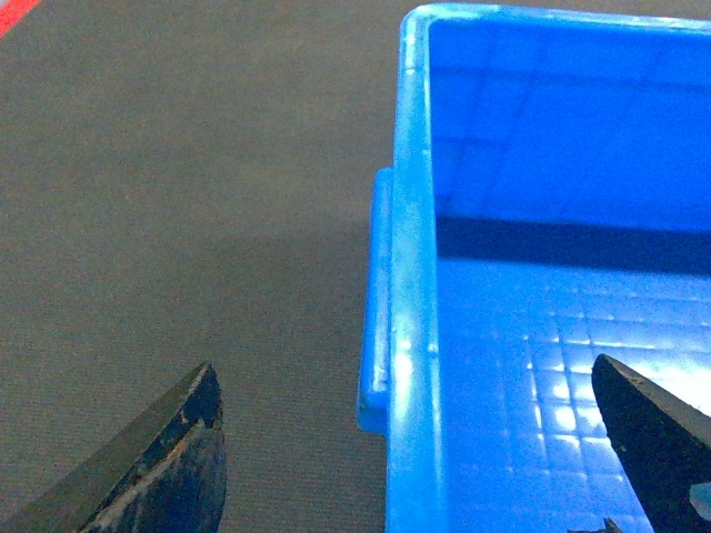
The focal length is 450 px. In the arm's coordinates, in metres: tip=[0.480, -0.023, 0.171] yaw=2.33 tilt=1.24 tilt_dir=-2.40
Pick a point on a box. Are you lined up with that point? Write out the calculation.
Box: at (557, 221)
Going straight down, the gripper lands at: (397, 418)
Error right in the image ≈ 0.156 m
Error up in the image ≈ 0.223 m
Image right, in the arm's axes = (cos(yaw), sin(yaw)) = (cos(2.33), sin(2.33)) = (-0.688, 0.725)
Image up, in the arm's axes = (-sin(yaw), cos(yaw)) = (-0.725, -0.688)
Move = error right × image right + error up × image up = 0.156 × (-0.688, 0.725) + 0.223 × (-0.725, -0.688) = (-0.269, -0.040) m
Target = tip + move = (0.480, -0.023) + (-0.269, -0.040) = (0.211, -0.063) m
Length of the move = √((-0.269)² + (-0.040)²) = 0.272 m
Lined up (within 0.02 m)? 0.272 ≥ 0.02, so no
